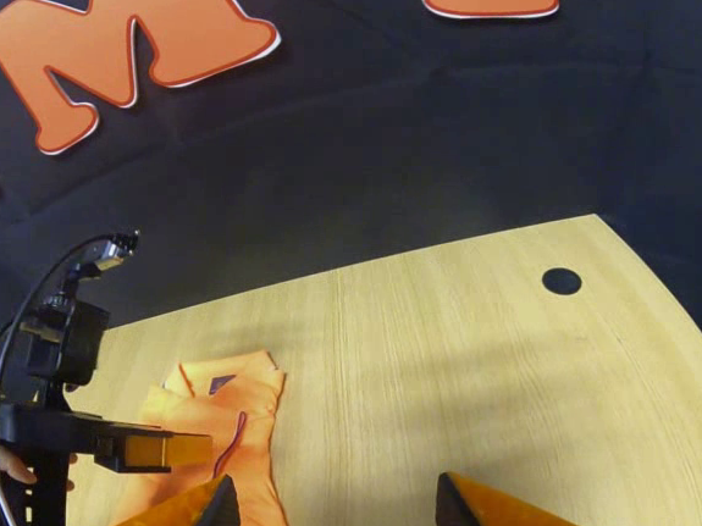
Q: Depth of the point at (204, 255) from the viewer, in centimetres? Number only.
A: 59.1
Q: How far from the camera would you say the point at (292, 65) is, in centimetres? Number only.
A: 38.2
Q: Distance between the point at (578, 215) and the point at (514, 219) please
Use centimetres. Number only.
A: 11.5
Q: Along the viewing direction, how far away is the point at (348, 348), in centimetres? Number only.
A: 47.7
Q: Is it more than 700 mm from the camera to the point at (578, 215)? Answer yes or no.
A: No
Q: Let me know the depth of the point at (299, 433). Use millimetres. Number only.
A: 380
